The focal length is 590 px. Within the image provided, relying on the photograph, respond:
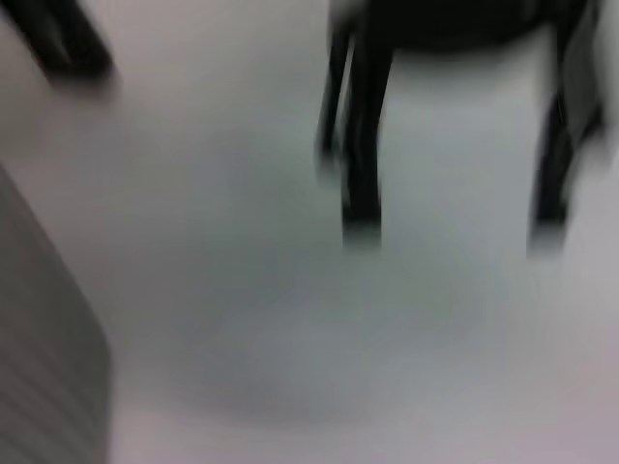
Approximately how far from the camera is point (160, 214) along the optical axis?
382 millimetres

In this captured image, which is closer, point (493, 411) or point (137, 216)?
point (493, 411)

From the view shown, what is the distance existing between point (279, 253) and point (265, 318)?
0.145 feet

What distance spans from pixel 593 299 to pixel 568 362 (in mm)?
46

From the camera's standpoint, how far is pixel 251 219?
381 mm

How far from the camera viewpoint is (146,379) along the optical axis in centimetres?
32.3

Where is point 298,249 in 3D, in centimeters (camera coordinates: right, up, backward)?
(-0.3, -0.9, -36.9)

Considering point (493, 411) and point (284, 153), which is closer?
point (493, 411)

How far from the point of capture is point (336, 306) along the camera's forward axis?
34.9 cm

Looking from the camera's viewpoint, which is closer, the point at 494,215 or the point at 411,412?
the point at 411,412

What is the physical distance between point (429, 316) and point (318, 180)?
0.388 ft

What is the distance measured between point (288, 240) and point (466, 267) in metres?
0.112

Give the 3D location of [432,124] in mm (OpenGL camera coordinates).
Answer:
(93, 80, -425)

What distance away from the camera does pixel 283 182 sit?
397mm

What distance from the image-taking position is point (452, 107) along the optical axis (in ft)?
1.422

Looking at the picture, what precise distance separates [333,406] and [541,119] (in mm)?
262

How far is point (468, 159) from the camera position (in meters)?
0.409

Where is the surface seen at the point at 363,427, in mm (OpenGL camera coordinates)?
(32, -101, -312)

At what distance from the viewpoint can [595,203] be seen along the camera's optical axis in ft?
1.286

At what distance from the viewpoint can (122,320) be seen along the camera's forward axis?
0.342 metres

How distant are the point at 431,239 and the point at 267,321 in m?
0.118
